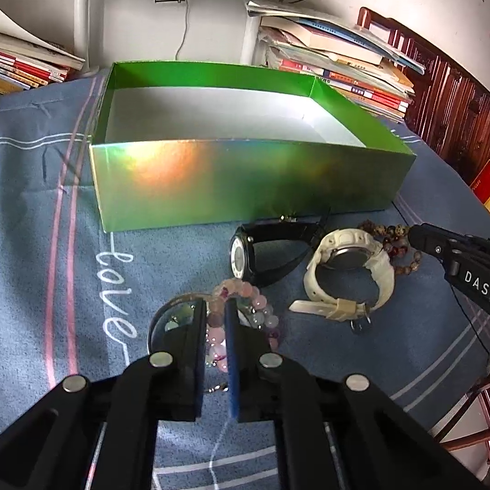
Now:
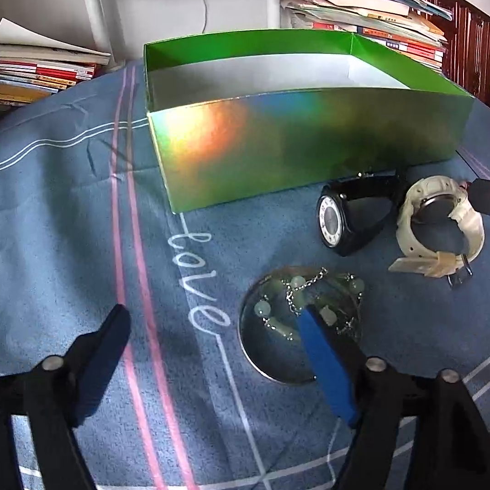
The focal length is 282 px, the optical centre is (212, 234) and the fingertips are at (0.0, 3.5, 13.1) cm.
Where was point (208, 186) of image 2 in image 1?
[138, 213]
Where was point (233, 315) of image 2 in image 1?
[140, 329]
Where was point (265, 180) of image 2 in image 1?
[191, 213]
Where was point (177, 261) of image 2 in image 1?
[101, 276]
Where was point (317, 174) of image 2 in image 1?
[241, 213]
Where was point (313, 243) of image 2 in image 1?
[222, 276]
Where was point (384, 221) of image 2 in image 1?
[296, 263]
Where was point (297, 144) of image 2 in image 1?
[228, 186]
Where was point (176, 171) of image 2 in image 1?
[111, 197]
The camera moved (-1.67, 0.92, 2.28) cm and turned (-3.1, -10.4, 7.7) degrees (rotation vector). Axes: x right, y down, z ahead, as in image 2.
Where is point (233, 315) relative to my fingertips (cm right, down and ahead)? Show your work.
Match in image 1: (140, 329)
Lens distortion: too large to triangulate
Estimated depth ≈ 13.7 cm
Right of the camera ≈ 1.0 cm
Down from the camera ≈ 4.1 cm
From the fingertips = (right, down, depth) - fingertips = (1.0, 4.1, 13.7) - (0.0, 3.5, 13.1) = (1.0, 0.6, 0.6) cm
Is that point where the fingertips would close? yes
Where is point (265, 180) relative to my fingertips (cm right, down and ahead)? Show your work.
Match in image 1: (191, 213)
Lens distortion: too large to triangulate
Estimated depth ≈ 17.4 cm
Right of the camera = (x - centre x) × depth / focal length = (265 - 212) × 17.4 / 282 = 3.3 cm
Down from the camera = (y - centre y) × depth / focal length = (180 - 234) × 17.4 / 282 = -3.3 cm
From the fingertips = (right, down, depth) - fingertips = (3.3, -3.3, 17.4) - (0.0, 3.5, 13.1) = (3.3, -6.8, 4.3) cm
Is that point where the fingertips would close? no
